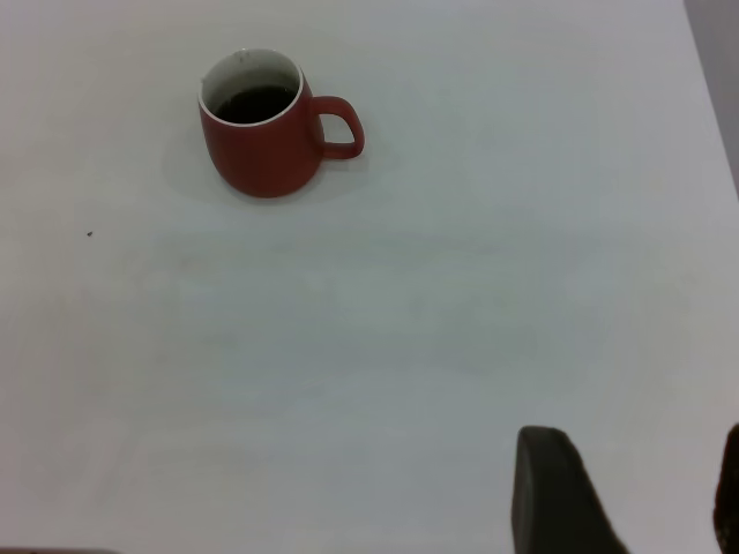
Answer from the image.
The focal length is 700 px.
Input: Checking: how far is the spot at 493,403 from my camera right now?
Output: 44.2 cm.
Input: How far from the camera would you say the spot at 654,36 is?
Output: 59.4 cm.
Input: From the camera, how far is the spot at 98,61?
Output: 59.0 cm.
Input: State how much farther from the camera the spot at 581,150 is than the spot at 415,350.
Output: 7.7 cm.
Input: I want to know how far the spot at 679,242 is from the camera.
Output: 49.6 cm.
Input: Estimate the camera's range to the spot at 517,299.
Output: 47.7 cm.
